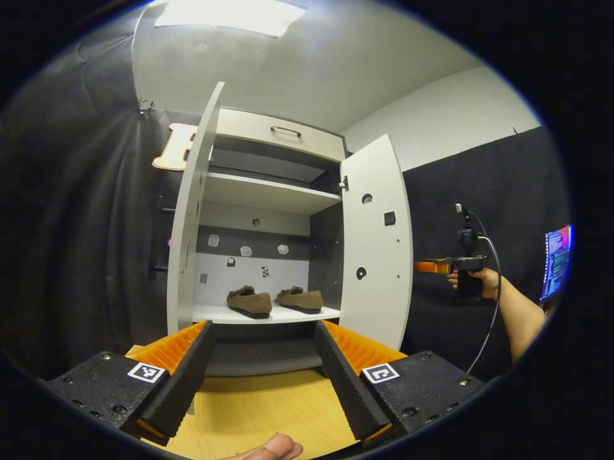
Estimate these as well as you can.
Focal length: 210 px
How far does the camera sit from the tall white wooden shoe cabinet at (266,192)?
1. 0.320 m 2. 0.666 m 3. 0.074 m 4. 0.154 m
2
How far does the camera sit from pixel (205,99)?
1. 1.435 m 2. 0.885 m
1
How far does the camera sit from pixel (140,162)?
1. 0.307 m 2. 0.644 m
2
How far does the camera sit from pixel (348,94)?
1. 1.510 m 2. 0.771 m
1
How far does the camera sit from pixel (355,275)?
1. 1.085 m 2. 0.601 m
2
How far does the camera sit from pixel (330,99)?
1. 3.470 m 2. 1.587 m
2
